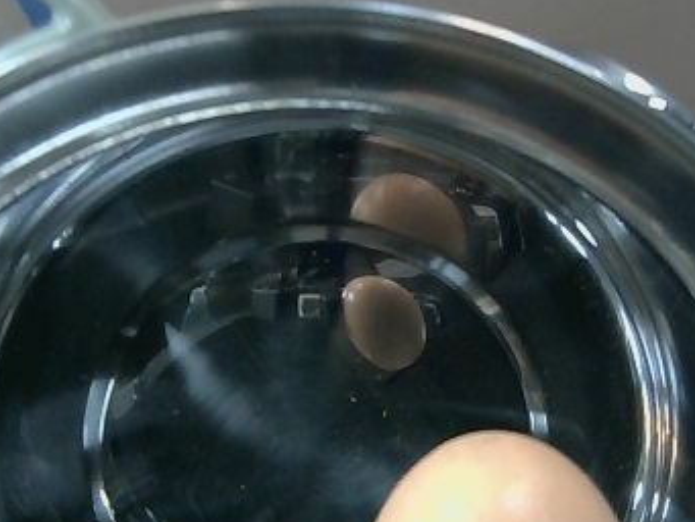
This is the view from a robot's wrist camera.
How far is pixel (496, 421) from where the picture was taken? In cm, please.
Answer: 27.9 cm
As seen in the photo, which lies farther from the camera: pixel (435, 233) or pixel (147, 66)?
Answer: pixel (435, 233)
depth from camera for pixel (51, 435)
In cm, please.
Answer: 27.6 cm
